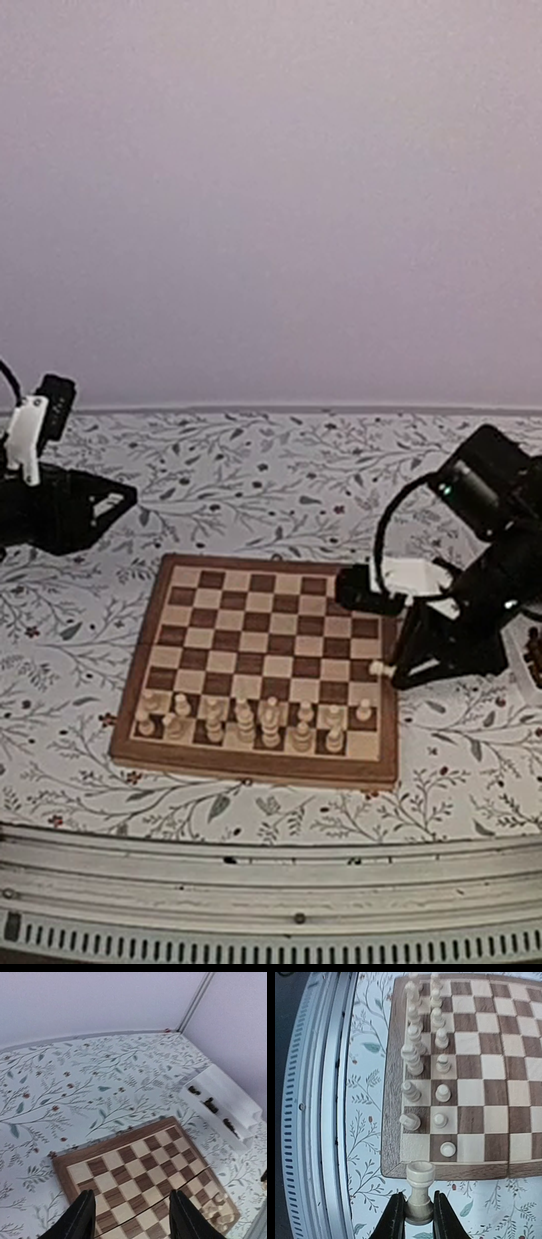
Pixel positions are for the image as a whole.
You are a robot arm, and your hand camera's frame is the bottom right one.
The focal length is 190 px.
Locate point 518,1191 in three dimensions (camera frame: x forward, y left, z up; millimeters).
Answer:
(196, -139, -110)

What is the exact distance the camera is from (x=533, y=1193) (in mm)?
191

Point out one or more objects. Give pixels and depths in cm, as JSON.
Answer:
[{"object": "corner square", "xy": [415, 1147], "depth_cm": 20.4}, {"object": "cream rook", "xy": [420, 1192], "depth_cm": 8.0}, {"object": "metal rail", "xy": [326, 1105], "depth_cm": 25.9}]

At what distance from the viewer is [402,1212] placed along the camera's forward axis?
0.242 ft

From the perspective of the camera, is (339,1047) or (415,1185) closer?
(415,1185)

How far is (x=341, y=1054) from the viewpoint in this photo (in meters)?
0.269

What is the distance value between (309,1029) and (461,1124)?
11.63 inches

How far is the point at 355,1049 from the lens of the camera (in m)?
0.266

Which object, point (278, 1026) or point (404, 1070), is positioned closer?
point (404, 1070)

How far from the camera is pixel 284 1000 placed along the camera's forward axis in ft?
1.074

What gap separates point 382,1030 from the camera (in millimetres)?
263

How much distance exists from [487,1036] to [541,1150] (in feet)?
0.493

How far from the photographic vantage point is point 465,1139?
0.195 metres

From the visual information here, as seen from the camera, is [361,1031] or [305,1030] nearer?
[361,1031]

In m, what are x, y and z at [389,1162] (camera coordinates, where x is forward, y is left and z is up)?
(0.207, 0.022, -0.065)

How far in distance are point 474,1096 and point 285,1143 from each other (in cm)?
29.1

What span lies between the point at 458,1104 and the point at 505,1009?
148mm

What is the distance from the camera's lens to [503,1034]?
0.205 m
